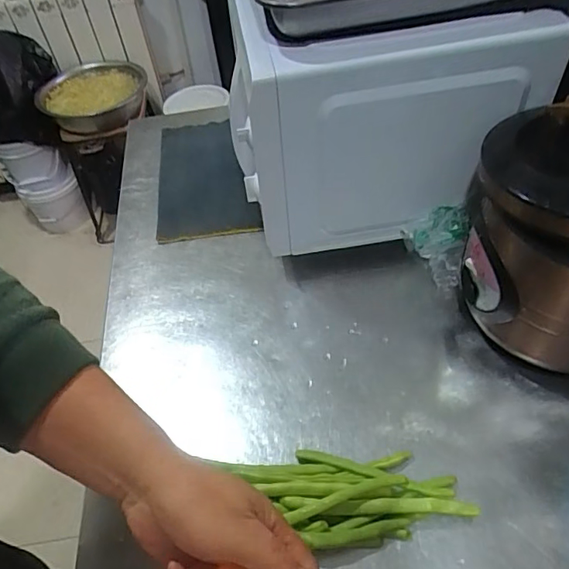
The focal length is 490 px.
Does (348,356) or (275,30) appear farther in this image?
(348,356)

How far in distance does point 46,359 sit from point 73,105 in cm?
136.5

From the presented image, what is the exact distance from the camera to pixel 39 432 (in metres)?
0.322

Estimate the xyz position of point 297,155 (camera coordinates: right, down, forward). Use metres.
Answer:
(0.015, -0.144, 0.549)

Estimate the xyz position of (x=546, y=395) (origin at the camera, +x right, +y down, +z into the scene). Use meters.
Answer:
(0.277, 0.118, 0.531)

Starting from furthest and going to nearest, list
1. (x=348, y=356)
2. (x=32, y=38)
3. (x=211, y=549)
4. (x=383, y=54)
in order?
(x=32, y=38) → (x=348, y=356) → (x=383, y=54) → (x=211, y=549)

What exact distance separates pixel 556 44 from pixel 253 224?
42.2cm

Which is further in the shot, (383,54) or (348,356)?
(348,356)

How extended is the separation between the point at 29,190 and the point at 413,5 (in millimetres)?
1586

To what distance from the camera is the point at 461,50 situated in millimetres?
481

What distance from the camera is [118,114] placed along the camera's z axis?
1.461 m

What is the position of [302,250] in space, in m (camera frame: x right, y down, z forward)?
(0.023, -0.044, 0.637)

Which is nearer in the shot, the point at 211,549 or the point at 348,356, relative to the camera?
the point at 211,549

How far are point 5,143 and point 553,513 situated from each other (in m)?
1.690

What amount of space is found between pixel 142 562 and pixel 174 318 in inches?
10.80

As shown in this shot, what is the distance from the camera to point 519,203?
16.49 inches

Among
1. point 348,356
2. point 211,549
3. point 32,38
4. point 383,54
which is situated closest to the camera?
point 211,549

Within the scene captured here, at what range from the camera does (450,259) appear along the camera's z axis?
1.979 ft

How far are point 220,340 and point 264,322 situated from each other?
0.059 metres

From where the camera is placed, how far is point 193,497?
30.4 centimetres

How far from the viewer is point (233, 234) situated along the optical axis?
706 mm

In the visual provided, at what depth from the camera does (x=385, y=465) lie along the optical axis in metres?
0.482

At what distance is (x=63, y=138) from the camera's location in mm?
1538
